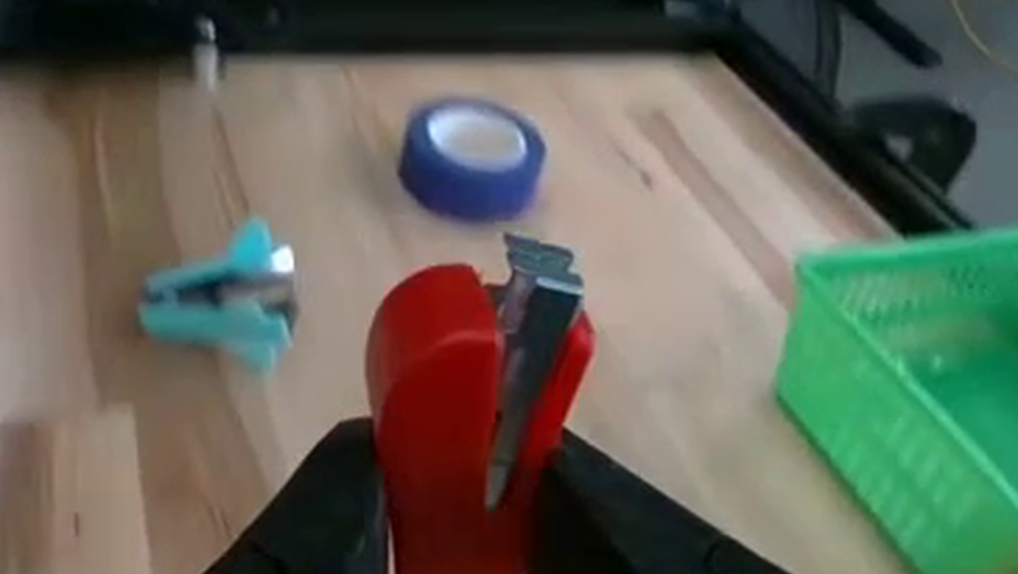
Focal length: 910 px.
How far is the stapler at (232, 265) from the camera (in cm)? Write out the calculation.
True span ~ 4.7 cm
Edges: (208, 342), (246, 222)
Span in the image = sqrt((246 - 208)**2 + (342 - 222)**2) = 126 px
Depth = focal length * true span / span in the image = 910 * 4.7 / 126 = 33.9 cm
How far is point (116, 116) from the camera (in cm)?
41.2
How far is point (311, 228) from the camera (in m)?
0.374
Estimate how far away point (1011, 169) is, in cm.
239.4
